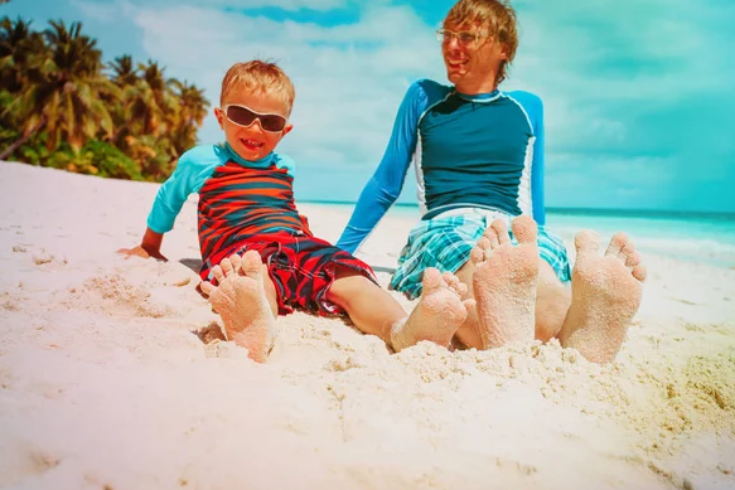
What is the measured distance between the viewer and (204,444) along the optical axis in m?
0.98

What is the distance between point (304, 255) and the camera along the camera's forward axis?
6.91 ft

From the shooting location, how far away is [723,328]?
98.9 inches

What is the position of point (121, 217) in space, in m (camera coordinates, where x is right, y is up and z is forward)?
(-2.13, 0.24, 4.56)

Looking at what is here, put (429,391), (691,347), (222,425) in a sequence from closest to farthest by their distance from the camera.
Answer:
(222,425)
(429,391)
(691,347)

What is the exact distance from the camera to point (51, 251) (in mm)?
2655

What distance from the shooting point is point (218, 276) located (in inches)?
60.7

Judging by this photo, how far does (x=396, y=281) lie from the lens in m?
2.56

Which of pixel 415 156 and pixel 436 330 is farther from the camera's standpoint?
pixel 415 156

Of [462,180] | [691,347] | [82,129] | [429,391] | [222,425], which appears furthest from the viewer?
[82,129]

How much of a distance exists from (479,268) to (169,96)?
1092 inches

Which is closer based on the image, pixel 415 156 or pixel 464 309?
pixel 464 309

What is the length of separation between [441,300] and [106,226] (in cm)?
322

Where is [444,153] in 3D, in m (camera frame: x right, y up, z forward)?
(0.36, 0.43, 2.49)

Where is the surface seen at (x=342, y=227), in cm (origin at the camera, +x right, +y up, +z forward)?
(-34, 24, 712)

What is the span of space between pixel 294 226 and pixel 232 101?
609 millimetres

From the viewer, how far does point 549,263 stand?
2.13 meters

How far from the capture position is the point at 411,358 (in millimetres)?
1468

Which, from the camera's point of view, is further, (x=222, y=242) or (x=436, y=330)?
(x=222, y=242)

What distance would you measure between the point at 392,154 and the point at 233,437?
188cm

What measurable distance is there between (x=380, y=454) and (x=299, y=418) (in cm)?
20

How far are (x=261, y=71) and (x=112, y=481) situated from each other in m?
1.87

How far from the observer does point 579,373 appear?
141cm
